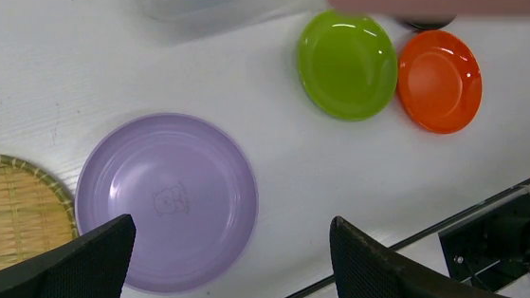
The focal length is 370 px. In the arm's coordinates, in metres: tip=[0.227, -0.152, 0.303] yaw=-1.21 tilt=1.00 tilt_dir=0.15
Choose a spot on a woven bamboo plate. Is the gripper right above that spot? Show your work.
Woven bamboo plate: at (8, 213)
Where the gripper would land: (163, 214)
Gap right in the image: about -0.156 m
Gap up in the image: about 0.001 m
Image right, in the arm's axes = (cos(yaw), sin(yaw)) = (cos(-1.21), sin(-1.21)) = (0.353, -0.936)
Image up, in the arm's axes = (-sin(yaw), cos(yaw)) = (0.936, 0.353)
Move = gap right * image right + gap up * image up = -0.156 * (0.353, -0.936) + 0.001 * (0.936, 0.353) = (-0.054, 0.146) m
Target = tip + move = (0.227, -0.152) + (-0.054, 0.146) = (0.173, -0.006) m
Distance to move = sqrt((-0.054)^2 + 0.146^2) = 0.156 m
Lined up (within 0.02 m)? 0.156 >= 0.02, so no
